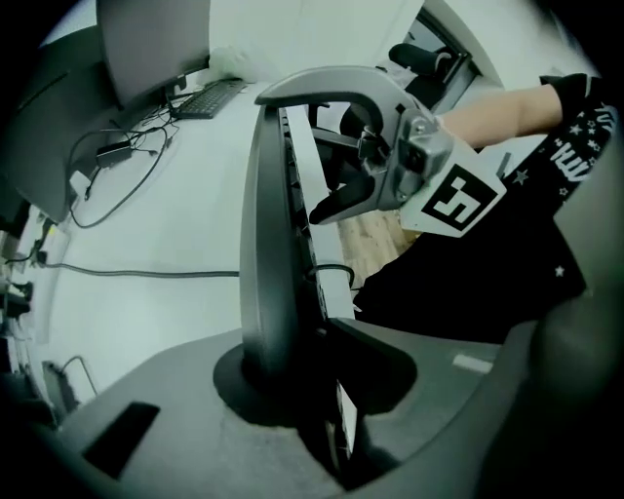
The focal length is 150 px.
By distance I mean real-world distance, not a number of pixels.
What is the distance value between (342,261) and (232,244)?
153 mm

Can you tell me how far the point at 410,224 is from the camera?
12.1 centimetres

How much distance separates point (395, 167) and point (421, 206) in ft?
0.132

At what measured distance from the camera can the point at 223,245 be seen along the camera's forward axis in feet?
0.566

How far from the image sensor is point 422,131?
0.074 meters

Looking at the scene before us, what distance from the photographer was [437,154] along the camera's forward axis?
0.236 ft

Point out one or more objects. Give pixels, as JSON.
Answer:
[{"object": "keyboard", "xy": [269, 244]}]

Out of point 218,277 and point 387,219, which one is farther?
point 387,219

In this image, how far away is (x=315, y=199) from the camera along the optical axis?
24.6cm

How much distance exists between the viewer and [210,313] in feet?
0.451

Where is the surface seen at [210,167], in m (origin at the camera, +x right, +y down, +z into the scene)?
(-0.184, -0.145, 0.215)

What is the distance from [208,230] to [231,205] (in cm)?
5.1

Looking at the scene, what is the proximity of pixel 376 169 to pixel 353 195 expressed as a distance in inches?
1.59

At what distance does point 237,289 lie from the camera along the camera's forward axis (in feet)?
0.514

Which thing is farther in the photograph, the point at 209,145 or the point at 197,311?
the point at 209,145

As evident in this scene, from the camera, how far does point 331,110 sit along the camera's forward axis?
80.9cm

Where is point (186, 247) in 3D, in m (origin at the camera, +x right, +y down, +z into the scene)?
(-0.162, 0.000, 0.157)

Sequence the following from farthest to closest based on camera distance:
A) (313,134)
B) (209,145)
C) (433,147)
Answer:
(313,134) > (209,145) > (433,147)
